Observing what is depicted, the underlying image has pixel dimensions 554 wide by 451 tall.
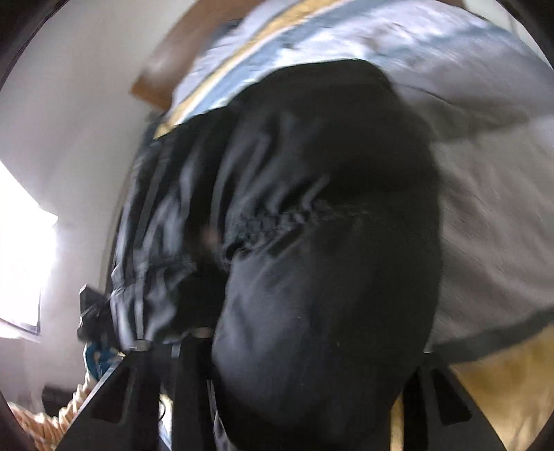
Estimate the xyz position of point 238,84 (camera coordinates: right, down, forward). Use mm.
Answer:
(-143, -488, 549)

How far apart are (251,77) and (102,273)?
1608 mm

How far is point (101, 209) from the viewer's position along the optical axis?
1.22 metres

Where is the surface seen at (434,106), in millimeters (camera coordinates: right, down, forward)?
(159, -137, 151)

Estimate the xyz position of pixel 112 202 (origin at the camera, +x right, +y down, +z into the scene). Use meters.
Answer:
(-1.382, -0.276, 1.310)

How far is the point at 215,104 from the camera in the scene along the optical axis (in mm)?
607

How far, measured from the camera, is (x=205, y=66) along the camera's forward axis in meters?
0.87

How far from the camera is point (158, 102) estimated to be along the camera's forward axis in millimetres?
1264

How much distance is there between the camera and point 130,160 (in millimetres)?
1463

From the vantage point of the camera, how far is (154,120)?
1.34m

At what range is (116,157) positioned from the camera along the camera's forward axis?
1333 millimetres

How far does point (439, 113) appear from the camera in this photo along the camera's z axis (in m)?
0.15

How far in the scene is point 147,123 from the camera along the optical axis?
1.51 metres
